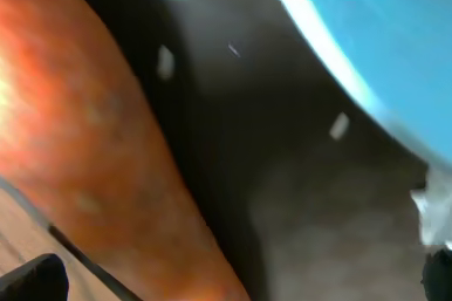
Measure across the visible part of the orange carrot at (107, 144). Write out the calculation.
Real span ~ 2.7 cm
Opposite edges: (34, 206), (151, 109)
Apparent span = sqrt((151 - 34)**2 + (206 - 109)**2) = 152 px
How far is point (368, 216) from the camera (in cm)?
11.3
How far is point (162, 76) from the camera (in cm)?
8.4
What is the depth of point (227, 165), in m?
0.100
